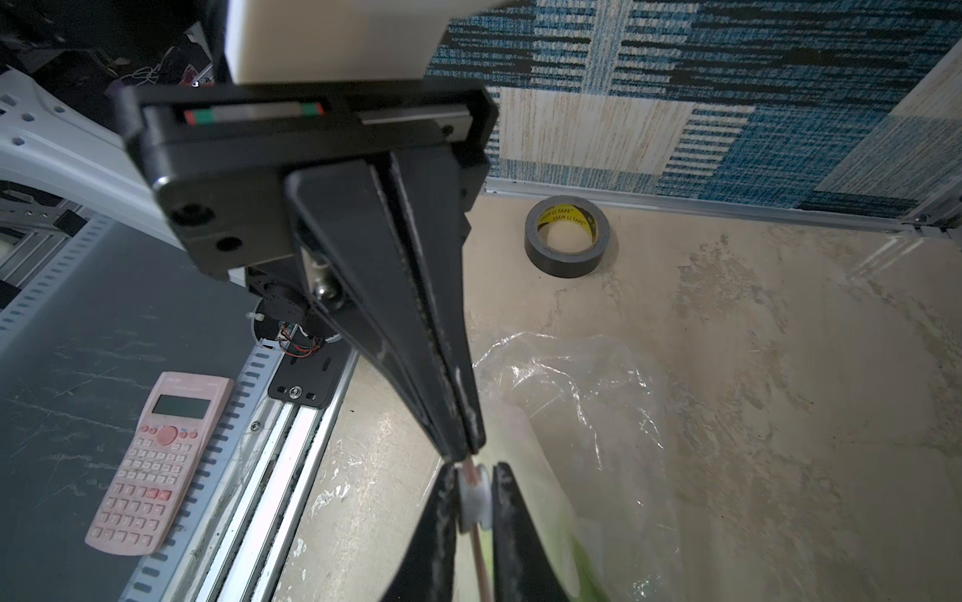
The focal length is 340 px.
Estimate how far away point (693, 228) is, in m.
0.46
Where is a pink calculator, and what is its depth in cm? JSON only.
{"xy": [188, 398], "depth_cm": 36.6}
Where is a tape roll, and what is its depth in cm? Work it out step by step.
Location: (576, 209)
Opposite edges: (524, 236), (609, 236)
Span in the image = 609 - 524 = 85 px
True span ~ 10.5 cm
Depth = focal length * true span / span in the image = 340 * 10.5 / 85 = 42.0 cm
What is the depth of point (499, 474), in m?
0.09
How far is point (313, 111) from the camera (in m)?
0.09
